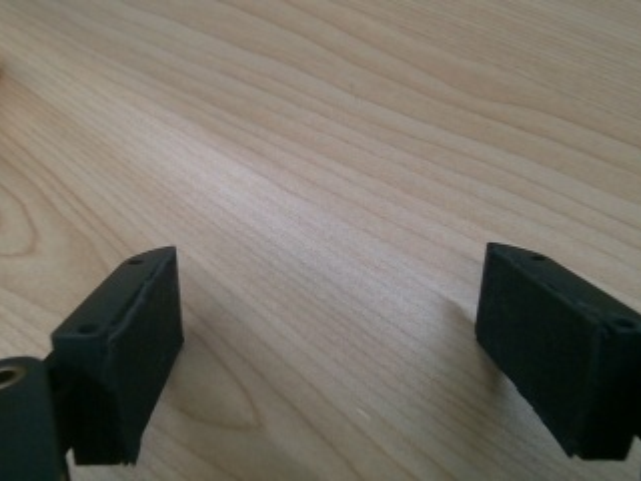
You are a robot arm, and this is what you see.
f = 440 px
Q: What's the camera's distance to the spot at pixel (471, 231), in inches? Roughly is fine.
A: About 5 in.
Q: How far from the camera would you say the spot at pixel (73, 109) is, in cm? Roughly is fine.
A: Depth: 14 cm.
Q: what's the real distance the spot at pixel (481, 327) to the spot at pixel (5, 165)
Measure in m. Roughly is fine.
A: About 0.14 m apart.
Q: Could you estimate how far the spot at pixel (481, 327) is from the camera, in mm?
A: Close to 103 mm.
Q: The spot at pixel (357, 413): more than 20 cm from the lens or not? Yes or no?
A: no
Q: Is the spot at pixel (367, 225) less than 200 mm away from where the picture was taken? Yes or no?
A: yes
